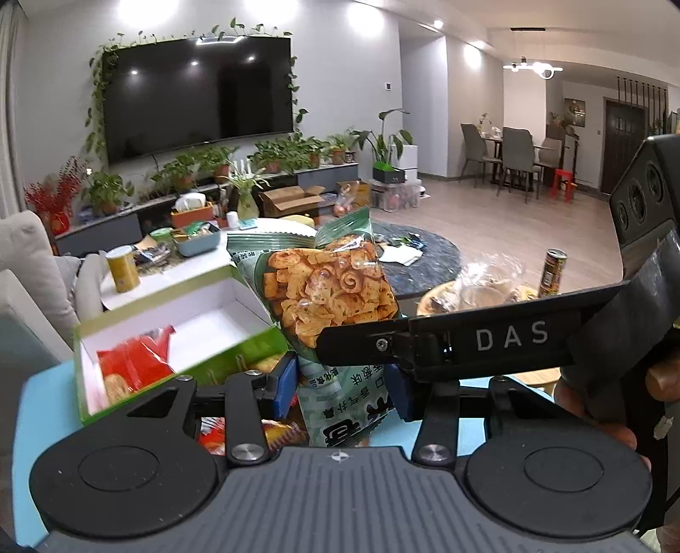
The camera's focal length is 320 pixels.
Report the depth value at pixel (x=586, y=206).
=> about 12.0 feet
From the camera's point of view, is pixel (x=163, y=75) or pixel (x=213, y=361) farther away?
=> pixel (x=163, y=75)
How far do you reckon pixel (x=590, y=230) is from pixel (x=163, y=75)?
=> about 14.3 feet
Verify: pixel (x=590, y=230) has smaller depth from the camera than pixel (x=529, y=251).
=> nope
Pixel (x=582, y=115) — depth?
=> about 13.1 feet
